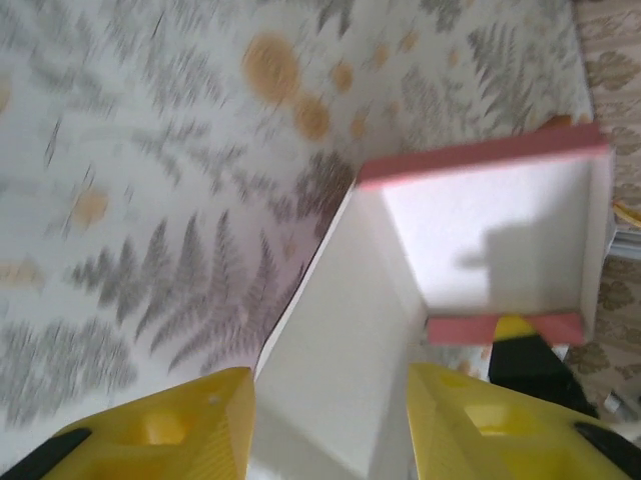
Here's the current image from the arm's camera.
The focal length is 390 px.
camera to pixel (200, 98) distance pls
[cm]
21.6 cm or so.
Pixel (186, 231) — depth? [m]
The depth is 0.225 m.
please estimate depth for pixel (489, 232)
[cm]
Roughly 25.9 cm from the viewpoint.
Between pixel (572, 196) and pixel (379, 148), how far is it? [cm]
Around 14.3 cm, point to point.
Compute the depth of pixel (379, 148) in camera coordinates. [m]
Depth: 0.312 m.
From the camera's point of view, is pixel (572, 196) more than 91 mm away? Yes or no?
Yes
